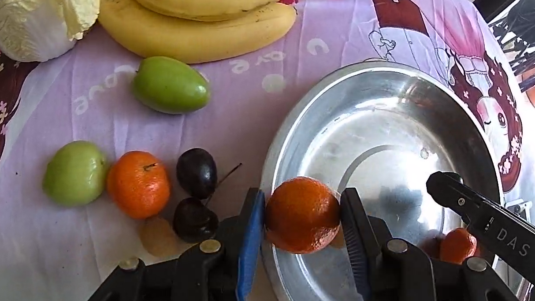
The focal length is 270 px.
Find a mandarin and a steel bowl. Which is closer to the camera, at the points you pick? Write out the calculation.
Mandarin: at (302, 214), depth ≈ 11.2 cm
Steel bowl: at (388, 105), depth ≈ 23.3 cm
Compare the depths: 11.2 < 23.3
Closer: mandarin
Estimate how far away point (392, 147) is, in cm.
22.4
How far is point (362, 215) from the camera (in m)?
0.099
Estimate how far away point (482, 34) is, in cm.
35.6
